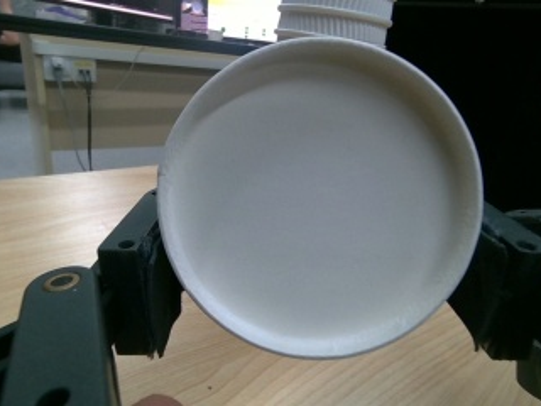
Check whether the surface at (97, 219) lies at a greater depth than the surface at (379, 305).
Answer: Yes.
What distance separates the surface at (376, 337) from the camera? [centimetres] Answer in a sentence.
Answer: The z-distance from the camera to the surface at (376, 337) is 7.7 cm.
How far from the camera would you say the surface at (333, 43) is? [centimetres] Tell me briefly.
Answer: The depth at the surface at (333, 43) is 7.7 cm.
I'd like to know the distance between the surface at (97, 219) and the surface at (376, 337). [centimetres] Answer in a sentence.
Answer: Measured in 3D, the distance from the surface at (97, 219) to the surface at (376, 337) is 34.3 cm.
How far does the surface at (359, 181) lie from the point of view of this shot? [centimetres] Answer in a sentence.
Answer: The distance between the lens and the surface at (359, 181) is 8.4 cm.
